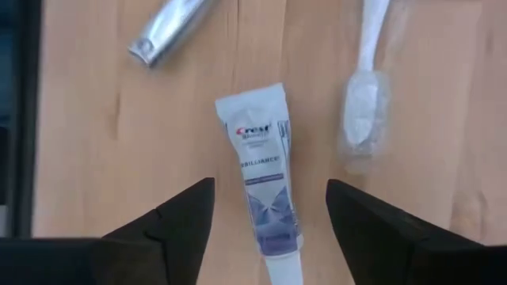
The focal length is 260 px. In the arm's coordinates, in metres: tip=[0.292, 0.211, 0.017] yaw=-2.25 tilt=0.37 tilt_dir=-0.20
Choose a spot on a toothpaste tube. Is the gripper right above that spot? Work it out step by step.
Toothpaste tube: at (264, 188)
Where the gripper would land: (277, 184)
Error right in the picture ≈ -0.006 m
Error up in the picture ≈ -0.002 m
Picture right, in the arm's axes = (cos(yaw), sin(yaw)) = (cos(-2.25), sin(-2.25)) = (-0.628, -0.778)
Picture up, in the arm's axes = (-sin(yaw), cos(yaw)) = (0.778, -0.628)
Move = error right × picture right + error up × picture up = -0.006 × (-0.628, -0.778) + (-0.002) × (0.778, -0.628) = (0.002, 0.006) m
New position = tip + move = (0.292, 0.211) + (0.002, 0.006) = (0.294, 0.217) m
Distance to move = √(0.002² + 0.006²) = 0.006 m
Lined up (within 0.02 m)? 0.006 < 0.02, so yes
